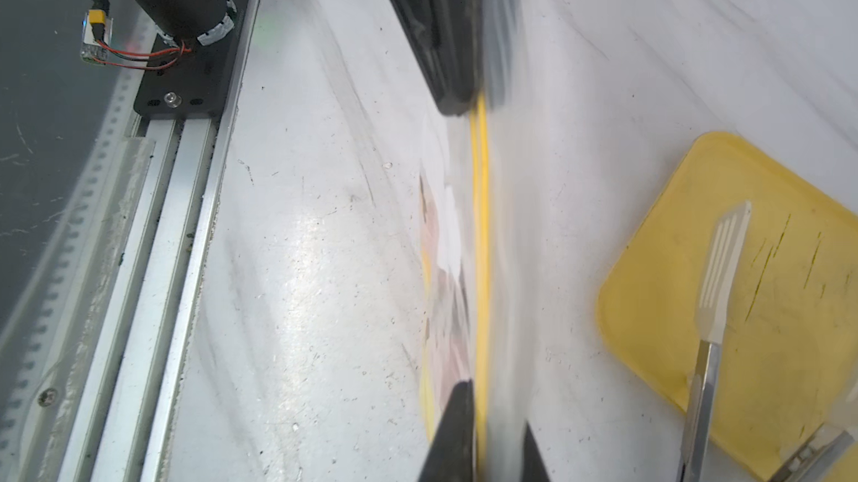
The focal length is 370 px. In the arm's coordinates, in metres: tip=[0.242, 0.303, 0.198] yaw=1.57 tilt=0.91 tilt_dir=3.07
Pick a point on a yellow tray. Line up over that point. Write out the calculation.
Yellow tray: pixel (826, 277)
Spot straight below the gripper: (485, 401)
Gap right in the picture ~ 0.297 m
Gap up in the picture ~ 0.077 m
Picture right, in the arm's axes = (cos(yaw), sin(yaw)) = (cos(1.57), sin(1.57)) = (0.001, 1.000)
Picture up, in the arm's axes = (-sin(yaw), cos(yaw)) = (-1.000, 0.001)
Move = gap right * picture right + gap up * picture up = 0.297 * (0.001, 1.000) + 0.077 * (-1.000, 0.001) = (-0.077, 0.297) m
Goal = tip + move = (0.242, 0.303) + (-0.077, 0.297) = (0.165, 0.600) m
Length of the move = sqrt((-0.077)**2 + 0.297**2) = 0.307 m
Lined up already (within 0.02 m)? 0.307 >= 0.02, so no
